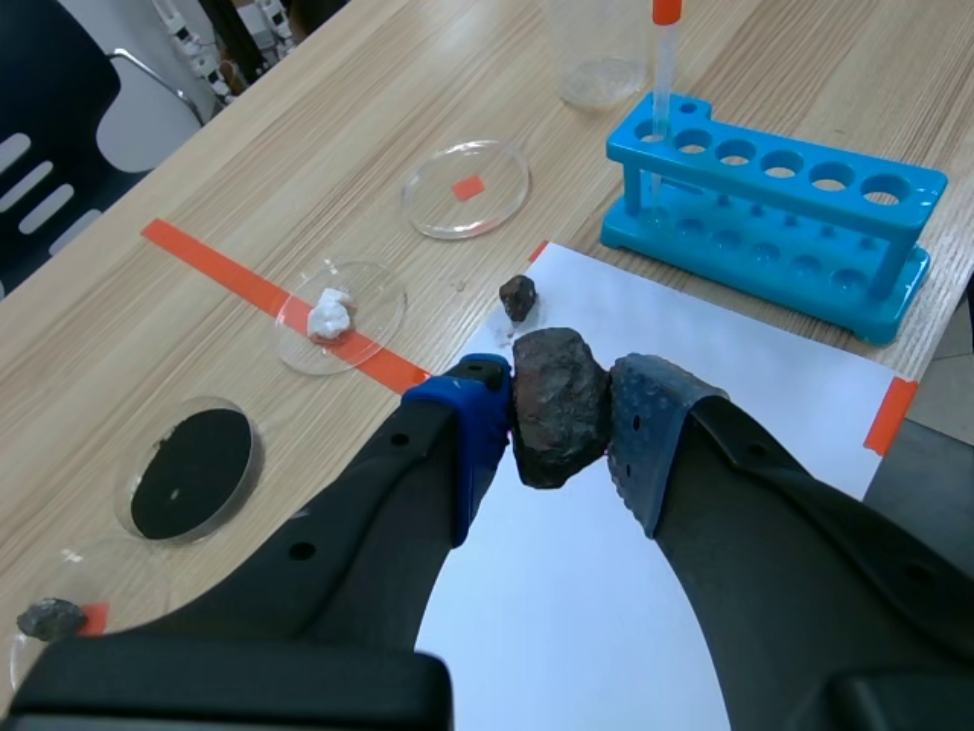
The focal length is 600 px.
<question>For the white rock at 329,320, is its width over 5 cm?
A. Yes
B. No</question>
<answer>B.</answer>
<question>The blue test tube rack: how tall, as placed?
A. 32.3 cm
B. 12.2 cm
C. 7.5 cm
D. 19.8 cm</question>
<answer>C.</answer>
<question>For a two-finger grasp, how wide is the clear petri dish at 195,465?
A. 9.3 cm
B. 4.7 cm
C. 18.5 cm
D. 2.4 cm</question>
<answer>A.</answer>
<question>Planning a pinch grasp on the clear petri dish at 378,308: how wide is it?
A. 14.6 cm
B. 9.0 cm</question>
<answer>B.</answer>
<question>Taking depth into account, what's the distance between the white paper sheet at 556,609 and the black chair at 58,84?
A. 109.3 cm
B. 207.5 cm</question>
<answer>A.</answer>
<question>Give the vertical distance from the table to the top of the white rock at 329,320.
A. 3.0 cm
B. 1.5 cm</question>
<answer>B.</answer>
